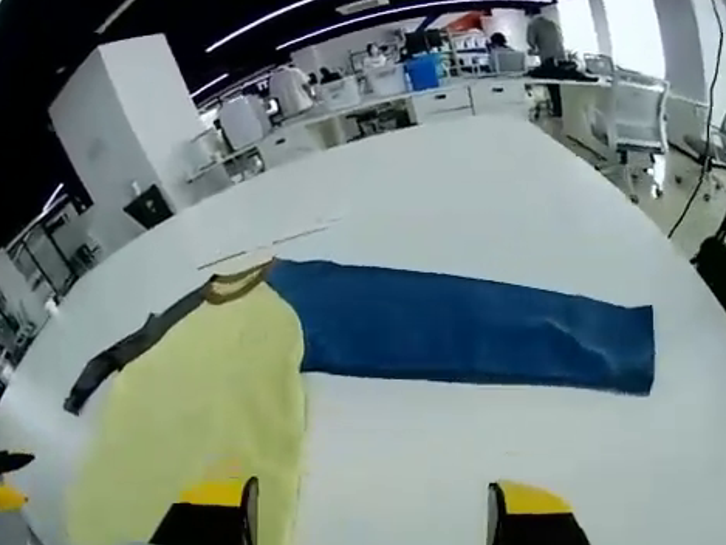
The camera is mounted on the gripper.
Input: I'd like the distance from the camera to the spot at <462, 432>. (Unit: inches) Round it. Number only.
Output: 7
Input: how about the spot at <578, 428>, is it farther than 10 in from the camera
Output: no
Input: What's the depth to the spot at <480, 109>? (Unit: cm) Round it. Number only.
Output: 194
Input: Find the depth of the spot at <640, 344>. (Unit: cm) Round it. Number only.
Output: 18
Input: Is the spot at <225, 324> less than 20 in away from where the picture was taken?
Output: yes
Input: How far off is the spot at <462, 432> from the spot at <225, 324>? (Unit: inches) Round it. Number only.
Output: 12
